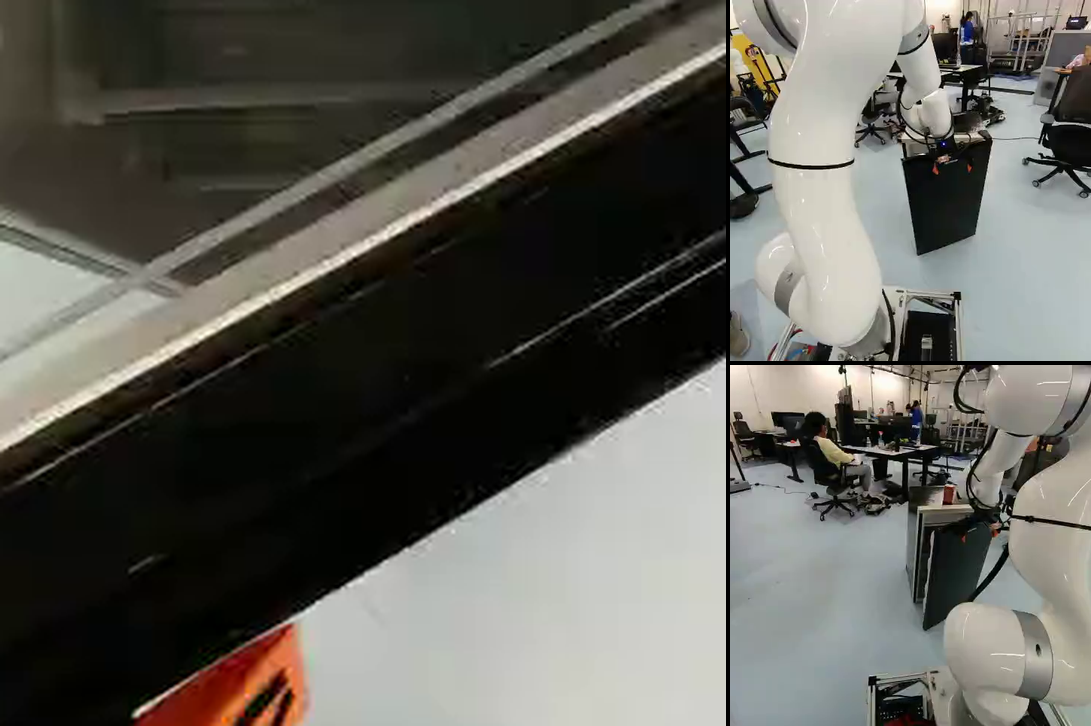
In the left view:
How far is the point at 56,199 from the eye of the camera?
0.50 m

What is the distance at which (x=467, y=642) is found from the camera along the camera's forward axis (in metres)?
0.86

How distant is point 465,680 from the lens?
0.86 m

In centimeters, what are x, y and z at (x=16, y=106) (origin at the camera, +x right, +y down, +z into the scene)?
(-17.5, -13.1, 46.7)

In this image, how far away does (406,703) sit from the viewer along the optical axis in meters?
0.86

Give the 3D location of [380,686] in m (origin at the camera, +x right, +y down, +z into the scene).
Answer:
(0.015, 0.411, 0.870)

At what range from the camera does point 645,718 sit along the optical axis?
83.1 centimetres

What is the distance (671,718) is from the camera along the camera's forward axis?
82.7cm

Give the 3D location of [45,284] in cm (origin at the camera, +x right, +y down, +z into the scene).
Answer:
(-33.3, -7.7, 92.6)

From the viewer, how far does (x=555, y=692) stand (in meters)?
0.85

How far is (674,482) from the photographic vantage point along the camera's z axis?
2.785 ft

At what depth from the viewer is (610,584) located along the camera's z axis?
2.778ft
